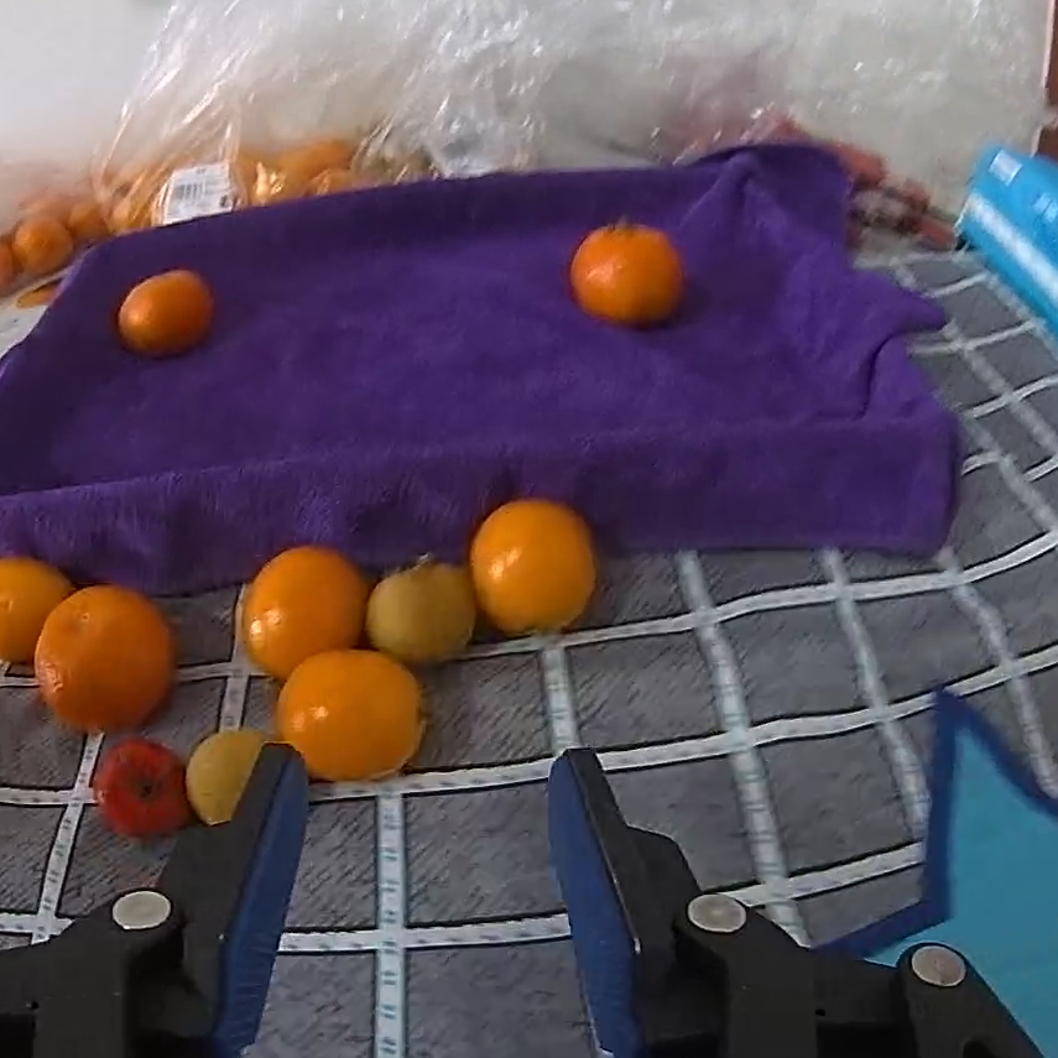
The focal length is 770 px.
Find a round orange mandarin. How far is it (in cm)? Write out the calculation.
Location: (349, 714)
Endpoints: (275, 715), (425, 715)
Apparent size = 425 - 275 = 150 px
Real size ~ 3.4 cm
Depth = focal length * real size / apparent size = 770 * 3.4 / 150 = 17.5 cm
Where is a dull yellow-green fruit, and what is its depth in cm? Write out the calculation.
Location: (420, 610)
Endpoints: (365, 626), (474, 604)
Apparent size = sqrt((474 - 365)**2 + (626 - 604)**2) = 111 px
Real size ~ 2.8 cm
Depth = focal length * real size / apparent size = 770 * 2.8 / 111 = 19.4 cm
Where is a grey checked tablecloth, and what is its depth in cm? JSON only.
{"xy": [842, 671], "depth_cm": 17.8}
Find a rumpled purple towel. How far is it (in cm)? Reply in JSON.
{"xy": [410, 423], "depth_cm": 26.0}
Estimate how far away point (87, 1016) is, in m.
0.058
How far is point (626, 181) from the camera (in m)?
0.321
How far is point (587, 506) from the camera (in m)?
0.203
